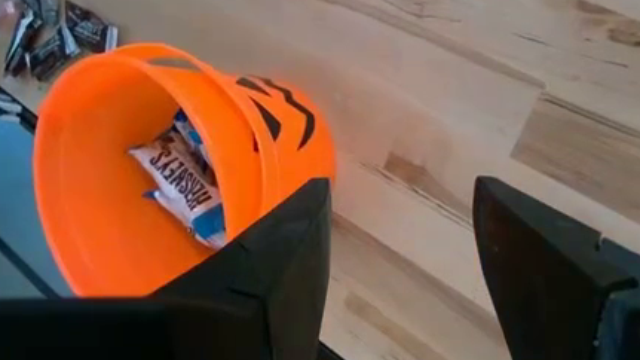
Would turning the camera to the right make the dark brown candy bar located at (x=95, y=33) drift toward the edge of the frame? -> Yes.
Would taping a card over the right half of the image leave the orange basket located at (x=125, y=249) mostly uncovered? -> Yes.
